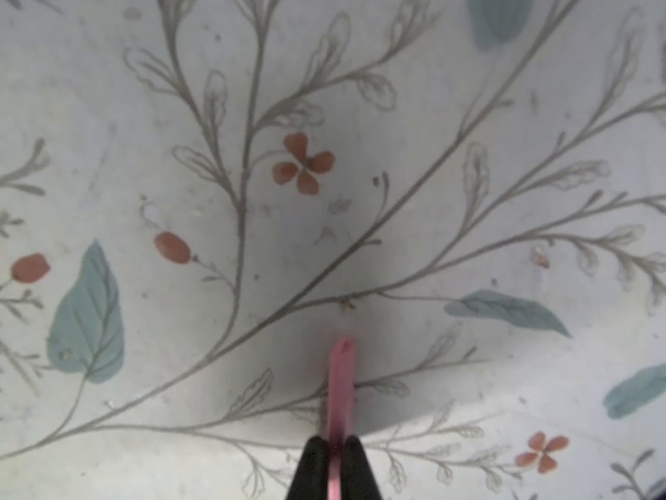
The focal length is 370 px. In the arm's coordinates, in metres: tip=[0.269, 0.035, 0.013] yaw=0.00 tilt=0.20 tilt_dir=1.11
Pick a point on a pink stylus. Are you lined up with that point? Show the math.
Pink stylus: pixel (341, 359)
Going straight down, the gripper lands at: (338, 437)
Error right in the picture ≈ 0.001 m
Error up in the picture ≈ 0.024 m
Picture right, in the arm's axes = (cos(yaw), sin(yaw)) = (cos(0.00), sin(0.00)) = (1.000, 0.000)
Picture up, in the arm's axes = (-sin(yaw), cos(yaw)) = (0.000, 1.000)
Move = error right × picture right + error up × picture up = 0.001 × (1.000, 0.000) + 0.024 × (0.000, 1.000) = (0.001, 0.024) m
Target = tip + move = (0.269, 0.035) + (0.001, 0.024) = (0.270, 0.059) m
Length of the move = √(0.001² + 0.024²) = 0.024 m
Lined up (within 0.02 m)? 0.024 ≥ 0.02, so no
